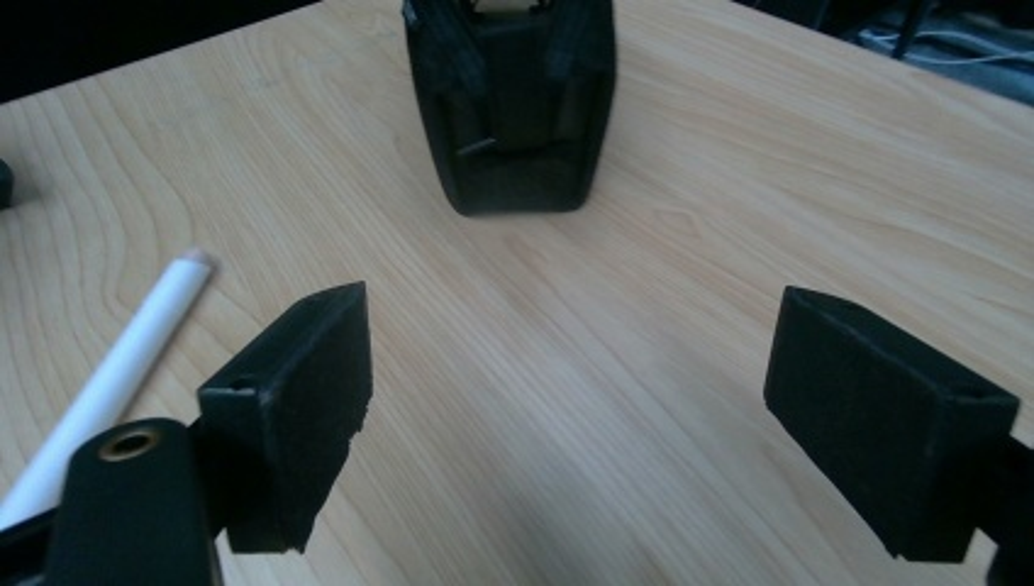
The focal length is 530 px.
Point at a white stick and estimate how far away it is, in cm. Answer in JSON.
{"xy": [91, 416], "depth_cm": 15.7}
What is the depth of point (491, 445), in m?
0.157
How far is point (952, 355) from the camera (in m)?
0.172
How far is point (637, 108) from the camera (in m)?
0.271
